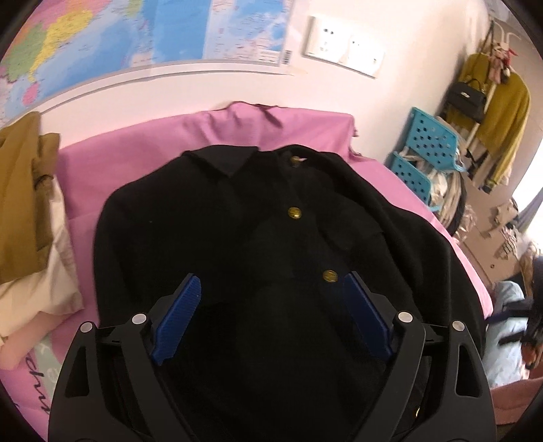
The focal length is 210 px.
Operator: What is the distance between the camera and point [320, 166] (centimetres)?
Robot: roughly 26.8 cm
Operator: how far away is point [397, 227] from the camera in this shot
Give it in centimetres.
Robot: roughly 23.6 cm
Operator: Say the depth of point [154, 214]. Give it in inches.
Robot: roughly 7.5 in
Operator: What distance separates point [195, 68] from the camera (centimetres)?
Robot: roughly 23.5 cm
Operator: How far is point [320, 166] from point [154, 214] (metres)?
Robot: roughly 0.213 m
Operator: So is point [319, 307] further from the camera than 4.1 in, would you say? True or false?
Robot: true
